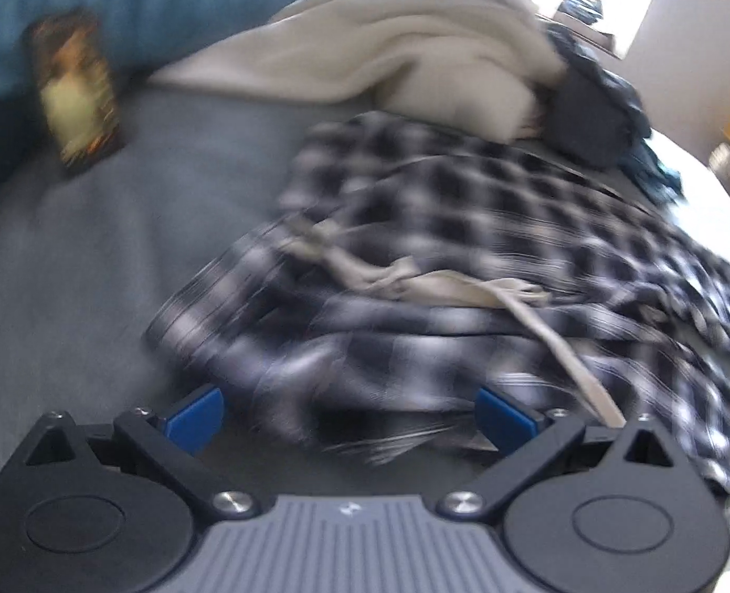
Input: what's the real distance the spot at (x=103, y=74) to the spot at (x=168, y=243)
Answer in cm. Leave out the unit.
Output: 18.7
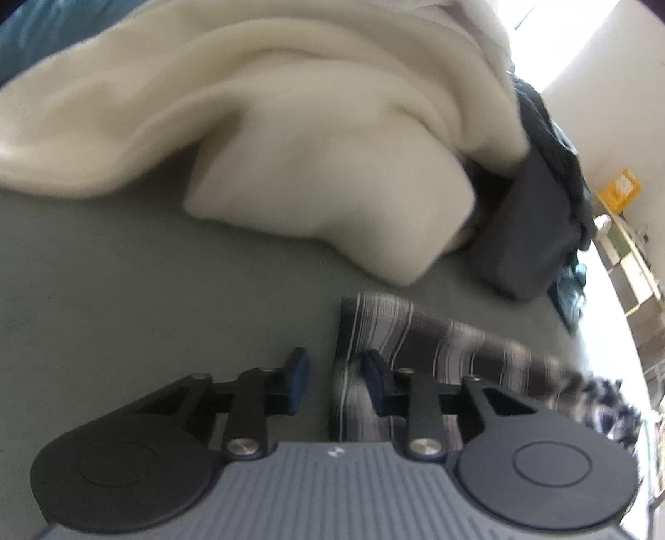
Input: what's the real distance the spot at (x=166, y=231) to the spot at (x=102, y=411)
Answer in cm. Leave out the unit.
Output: 9.0
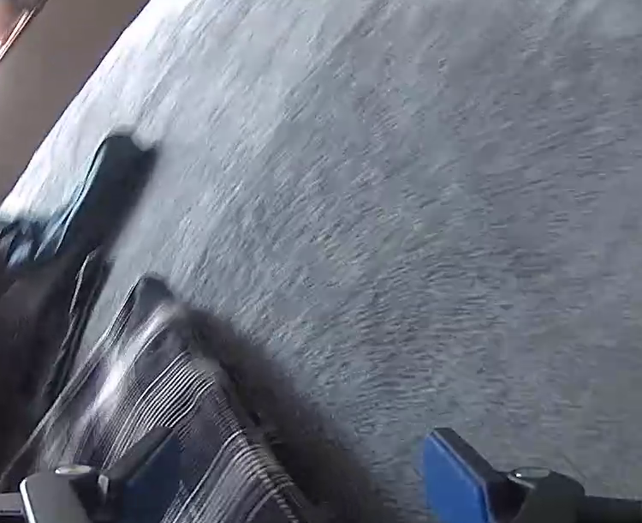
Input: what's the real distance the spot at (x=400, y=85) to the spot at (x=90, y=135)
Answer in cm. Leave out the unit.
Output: 51.0
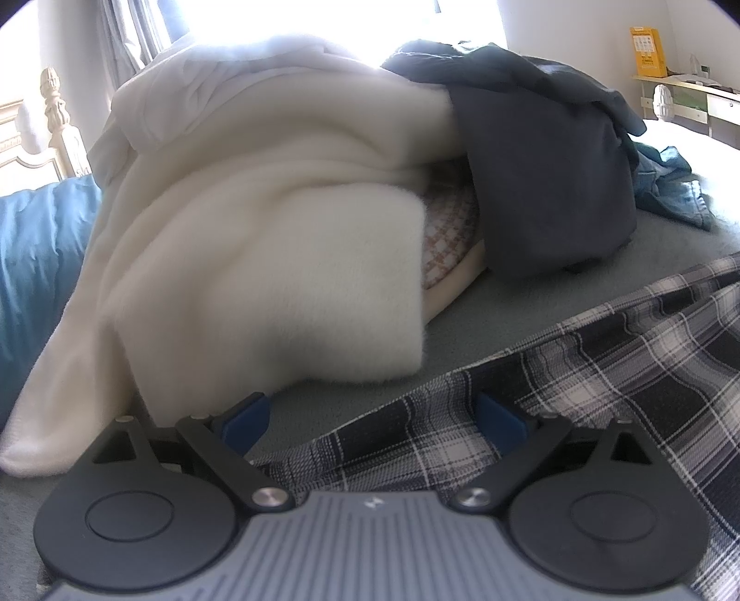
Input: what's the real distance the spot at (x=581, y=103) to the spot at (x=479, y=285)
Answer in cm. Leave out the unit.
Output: 13.9
